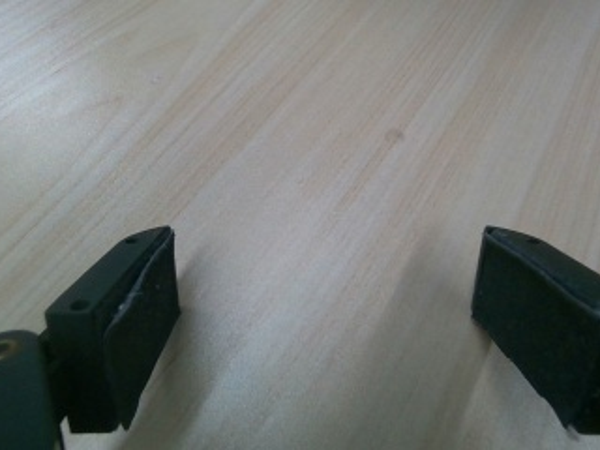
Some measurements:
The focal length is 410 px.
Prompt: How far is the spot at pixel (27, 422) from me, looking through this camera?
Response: 4.6cm

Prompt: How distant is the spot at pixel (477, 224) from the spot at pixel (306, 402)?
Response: 6.9cm

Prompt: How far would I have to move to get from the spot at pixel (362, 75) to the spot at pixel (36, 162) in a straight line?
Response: 11.4cm

